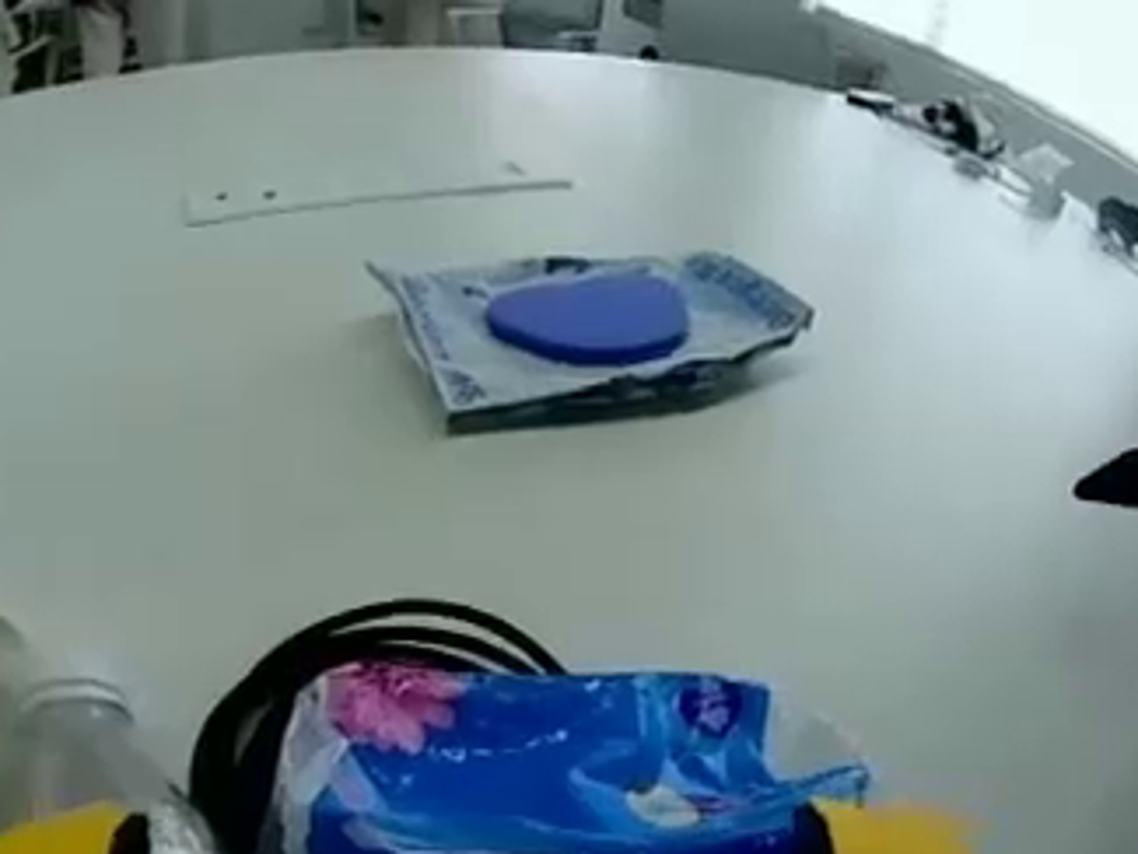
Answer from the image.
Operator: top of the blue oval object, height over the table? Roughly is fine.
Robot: 18 mm
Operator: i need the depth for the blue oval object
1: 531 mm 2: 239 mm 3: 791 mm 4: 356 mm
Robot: 4
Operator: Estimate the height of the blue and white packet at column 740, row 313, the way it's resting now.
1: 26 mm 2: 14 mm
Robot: 1
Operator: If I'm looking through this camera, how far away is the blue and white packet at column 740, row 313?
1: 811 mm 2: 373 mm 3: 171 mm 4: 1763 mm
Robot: 2
